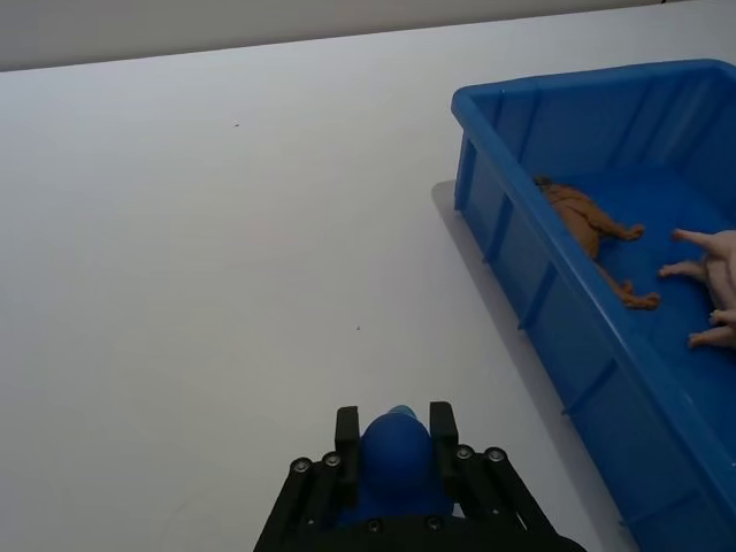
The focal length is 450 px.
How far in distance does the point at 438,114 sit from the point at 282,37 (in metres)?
0.192

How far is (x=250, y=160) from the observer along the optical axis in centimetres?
30.9

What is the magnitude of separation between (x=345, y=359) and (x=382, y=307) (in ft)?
0.120

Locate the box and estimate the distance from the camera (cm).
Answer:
[552, 265], 18.0 cm

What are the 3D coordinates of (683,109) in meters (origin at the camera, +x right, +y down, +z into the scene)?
(0.196, -0.100, 0.281)

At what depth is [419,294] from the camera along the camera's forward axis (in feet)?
0.805

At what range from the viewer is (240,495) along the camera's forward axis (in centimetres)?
18.1

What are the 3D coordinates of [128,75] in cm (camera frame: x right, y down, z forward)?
(-20.4, -16.4, 37.9)

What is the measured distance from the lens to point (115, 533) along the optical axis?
0.167 meters

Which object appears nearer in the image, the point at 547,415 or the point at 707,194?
the point at 547,415

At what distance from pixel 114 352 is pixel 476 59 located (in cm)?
38.3

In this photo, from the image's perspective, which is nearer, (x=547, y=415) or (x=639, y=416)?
(x=639, y=416)

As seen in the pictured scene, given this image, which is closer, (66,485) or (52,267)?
(66,485)

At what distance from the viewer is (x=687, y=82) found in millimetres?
267

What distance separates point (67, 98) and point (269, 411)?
31.3 centimetres

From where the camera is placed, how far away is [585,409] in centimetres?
18.7

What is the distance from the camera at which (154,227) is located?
0.265 meters

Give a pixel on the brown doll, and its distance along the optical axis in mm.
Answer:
[581, 220], 226 mm

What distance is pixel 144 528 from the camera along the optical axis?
0.169 meters
